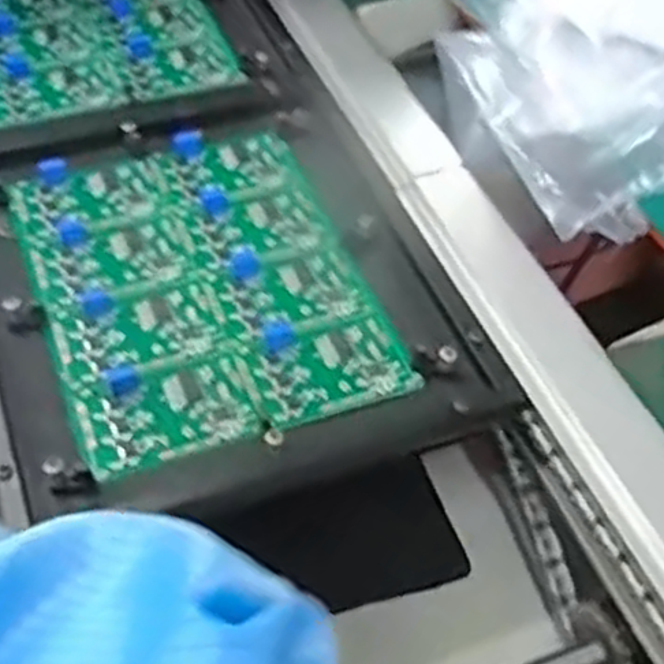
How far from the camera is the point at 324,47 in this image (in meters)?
0.64

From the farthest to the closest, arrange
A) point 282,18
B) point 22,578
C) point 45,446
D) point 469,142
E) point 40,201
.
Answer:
point 282,18 > point 469,142 > point 40,201 > point 45,446 > point 22,578

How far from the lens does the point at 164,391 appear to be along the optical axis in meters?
0.45

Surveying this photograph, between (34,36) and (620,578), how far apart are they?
50.3cm

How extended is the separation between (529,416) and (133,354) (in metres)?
0.19

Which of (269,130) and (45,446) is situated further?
(269,130)

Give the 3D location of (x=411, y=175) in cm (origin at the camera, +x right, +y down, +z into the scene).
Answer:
(4.5, -8.9, 55.7)

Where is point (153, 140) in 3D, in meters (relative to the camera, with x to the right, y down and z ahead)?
(-0.104, -0.112, 0.577)

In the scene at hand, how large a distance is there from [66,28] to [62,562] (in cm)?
51.6

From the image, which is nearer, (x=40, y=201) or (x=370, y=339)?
(x=370, y=339)

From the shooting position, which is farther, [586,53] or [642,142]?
[586,53]

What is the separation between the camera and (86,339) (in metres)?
0.47

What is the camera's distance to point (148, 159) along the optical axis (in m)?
0.57

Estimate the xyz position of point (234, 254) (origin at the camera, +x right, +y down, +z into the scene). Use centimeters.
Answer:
(-5.1, -4.0, 51.7)

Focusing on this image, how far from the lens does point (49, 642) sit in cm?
21.5

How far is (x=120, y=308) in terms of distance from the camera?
1.601 ft

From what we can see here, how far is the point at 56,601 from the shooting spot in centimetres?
22.4

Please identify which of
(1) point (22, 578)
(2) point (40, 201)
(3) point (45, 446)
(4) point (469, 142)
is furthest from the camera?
(4) point (469, 142)

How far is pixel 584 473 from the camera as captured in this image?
0.43 metres

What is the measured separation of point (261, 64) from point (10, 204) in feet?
0.62

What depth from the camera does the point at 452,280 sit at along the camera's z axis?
1.643ft

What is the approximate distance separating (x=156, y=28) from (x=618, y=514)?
449 mm

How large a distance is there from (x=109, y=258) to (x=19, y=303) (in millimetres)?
59
